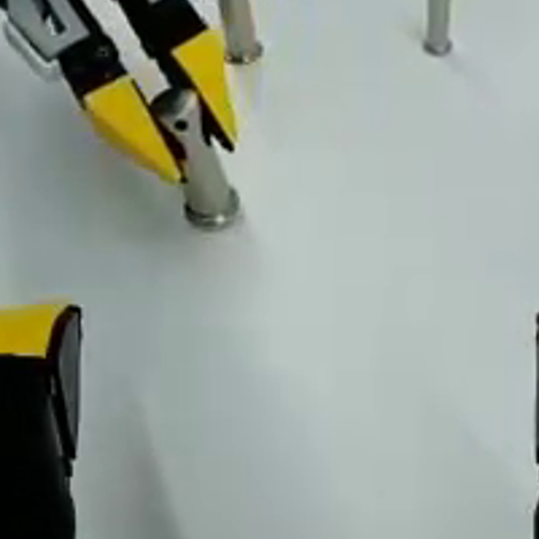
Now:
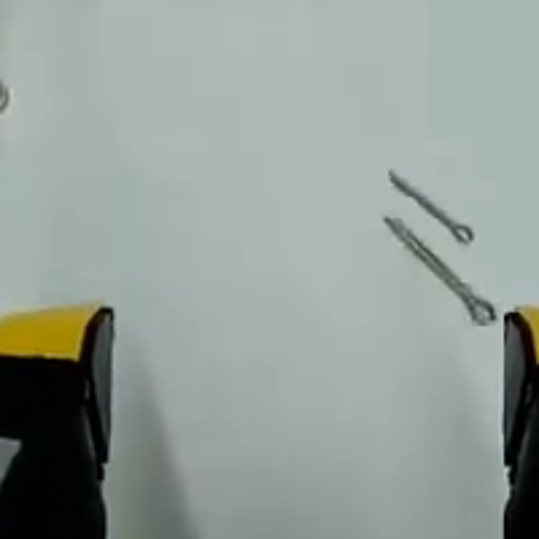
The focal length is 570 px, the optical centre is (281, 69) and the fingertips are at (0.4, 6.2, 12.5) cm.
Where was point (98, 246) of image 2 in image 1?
[375, 330]
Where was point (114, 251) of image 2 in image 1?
[392, 334]
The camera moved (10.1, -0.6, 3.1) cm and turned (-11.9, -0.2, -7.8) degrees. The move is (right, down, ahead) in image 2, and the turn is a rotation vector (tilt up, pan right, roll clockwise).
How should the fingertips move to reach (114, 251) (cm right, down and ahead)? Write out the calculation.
In image 1: (392, 334)
Lens distortion: too large to triangulate
Depth by eye ≈ 18.5 cm
Right of the camera ≈ -5.8 cm
Down from the camera ≈ 6.4 cm
From the fingertips = (right, down, depth) − fingertips = (-5.8, 6.4, 18.5) − (0.4, 6.2, 12.5) = (-6.2, 0.2, 6.0) cm
If I closed now, would that point be between the fingertips? no
